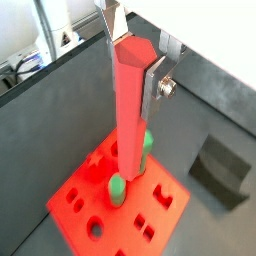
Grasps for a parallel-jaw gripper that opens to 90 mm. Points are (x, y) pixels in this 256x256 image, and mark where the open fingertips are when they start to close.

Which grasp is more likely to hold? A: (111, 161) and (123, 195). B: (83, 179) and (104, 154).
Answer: B

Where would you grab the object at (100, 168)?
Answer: [[84, 160], [105, 177]]

